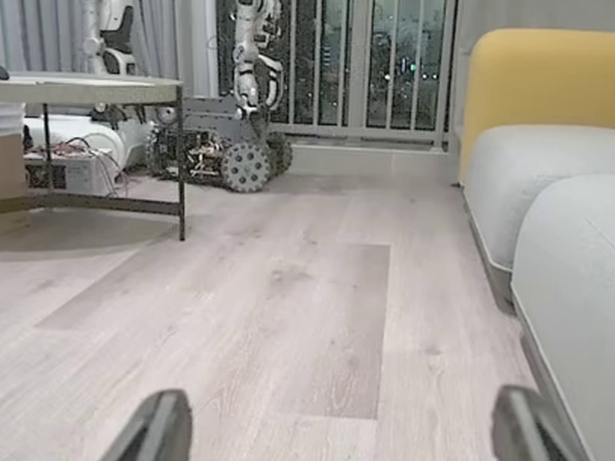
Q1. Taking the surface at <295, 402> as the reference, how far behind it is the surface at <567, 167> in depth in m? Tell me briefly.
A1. 0.38 m behind.

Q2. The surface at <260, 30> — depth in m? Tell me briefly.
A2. The depth is 3.31 m.

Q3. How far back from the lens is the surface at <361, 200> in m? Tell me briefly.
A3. Close to 3.05 m.

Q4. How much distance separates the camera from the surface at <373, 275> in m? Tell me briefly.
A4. It's 2.03 m away.

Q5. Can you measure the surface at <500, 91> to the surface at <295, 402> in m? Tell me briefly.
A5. About 1.85 m apart.

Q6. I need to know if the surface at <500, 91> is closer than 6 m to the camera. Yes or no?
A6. yes

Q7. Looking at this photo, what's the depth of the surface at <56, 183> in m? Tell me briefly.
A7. 2.84 m from the camera.

